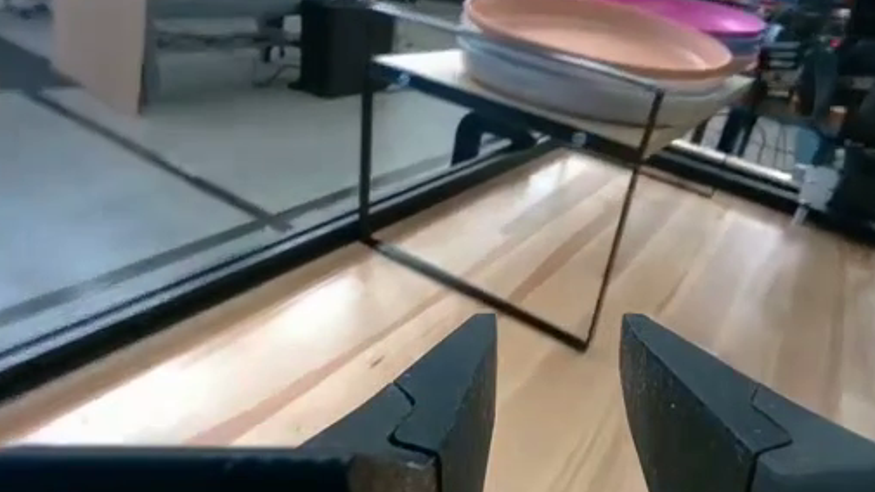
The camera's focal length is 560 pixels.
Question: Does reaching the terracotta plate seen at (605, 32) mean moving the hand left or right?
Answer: Right

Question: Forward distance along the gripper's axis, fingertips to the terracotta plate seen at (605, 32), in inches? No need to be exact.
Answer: 15 inches

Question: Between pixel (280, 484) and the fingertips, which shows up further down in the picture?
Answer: Pixel (280, 484)

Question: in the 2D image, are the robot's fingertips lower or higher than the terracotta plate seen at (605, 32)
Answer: Lower

